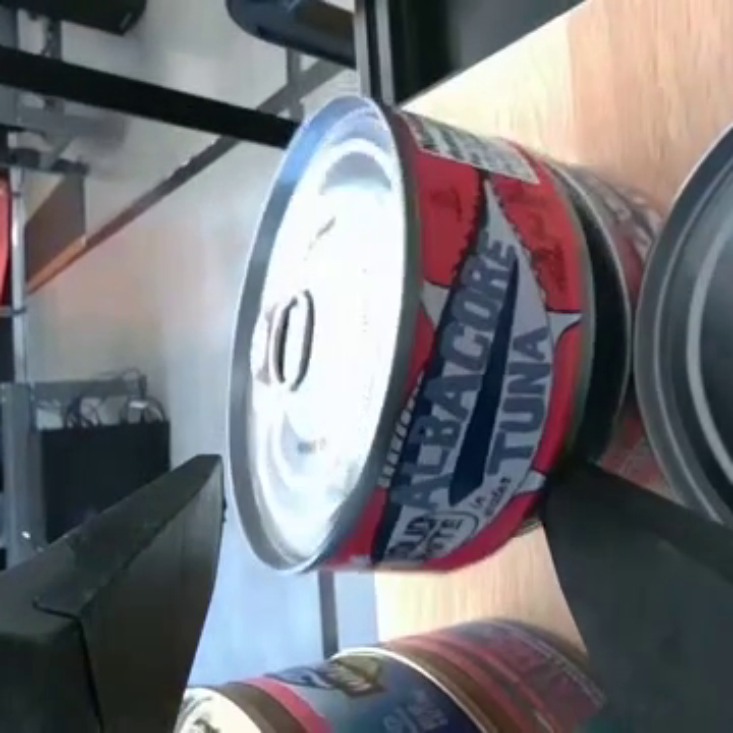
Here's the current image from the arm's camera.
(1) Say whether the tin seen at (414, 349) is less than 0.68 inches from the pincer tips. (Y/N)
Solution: N
